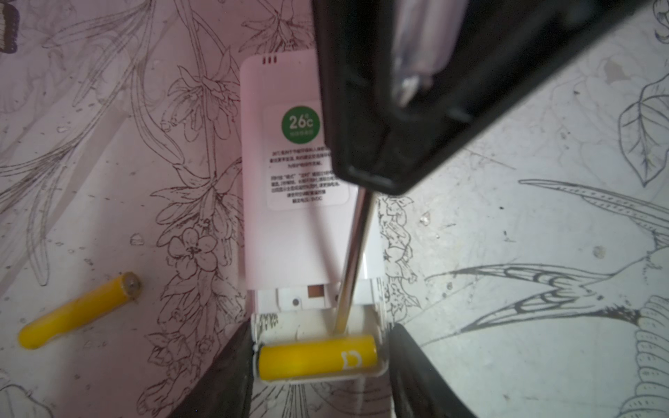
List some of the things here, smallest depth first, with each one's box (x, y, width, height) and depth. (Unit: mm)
yellow battery: [258, 335, 120, 45], 85 mm
yellow battery: [18, 272, 123, 77], 94 mm

